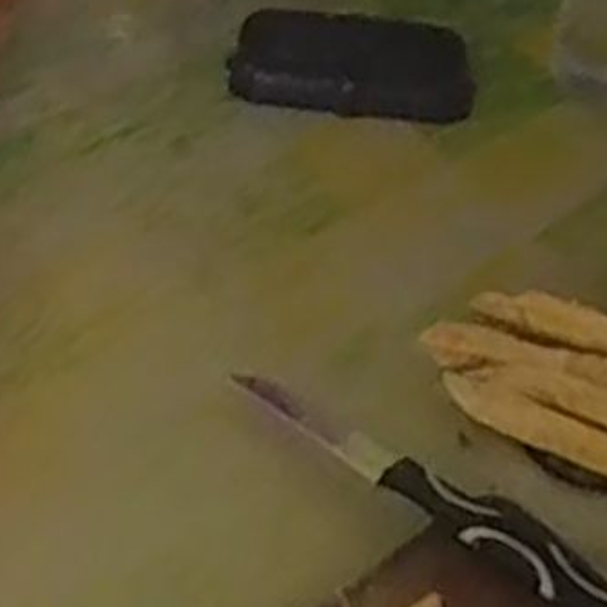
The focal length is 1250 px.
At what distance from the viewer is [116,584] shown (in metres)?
0.402

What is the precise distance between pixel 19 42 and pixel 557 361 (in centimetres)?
27.5

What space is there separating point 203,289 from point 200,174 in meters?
0.068

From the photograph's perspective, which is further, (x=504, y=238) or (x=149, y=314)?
(x=504, y=238)

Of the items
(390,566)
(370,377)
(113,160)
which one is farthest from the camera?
(113,160)

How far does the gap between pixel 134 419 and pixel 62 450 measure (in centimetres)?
2.7

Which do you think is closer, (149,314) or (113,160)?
(149,314)

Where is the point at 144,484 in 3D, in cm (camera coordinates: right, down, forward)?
(-5.3, 6.0, 42.0)

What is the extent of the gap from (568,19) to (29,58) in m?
0.249

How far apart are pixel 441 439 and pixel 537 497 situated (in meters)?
0.038

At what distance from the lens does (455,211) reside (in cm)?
52.2

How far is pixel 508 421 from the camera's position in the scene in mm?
449

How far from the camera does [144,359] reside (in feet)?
1.469

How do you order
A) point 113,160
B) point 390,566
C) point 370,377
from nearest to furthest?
point 390,566 → point 370,377 → point 113,160

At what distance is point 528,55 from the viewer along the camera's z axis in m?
0.580

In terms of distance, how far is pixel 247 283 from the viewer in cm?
47.3

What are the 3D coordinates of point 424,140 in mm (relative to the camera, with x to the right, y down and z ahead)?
(52, -71, 540)

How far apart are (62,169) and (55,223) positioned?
0.031 m

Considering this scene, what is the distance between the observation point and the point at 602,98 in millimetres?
566

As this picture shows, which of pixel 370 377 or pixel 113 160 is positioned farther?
pixel 113 160

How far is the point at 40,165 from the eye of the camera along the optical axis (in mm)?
511

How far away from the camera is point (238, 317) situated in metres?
0.462

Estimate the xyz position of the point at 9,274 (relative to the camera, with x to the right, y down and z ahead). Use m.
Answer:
(-0.110, -0.011, 0.464)
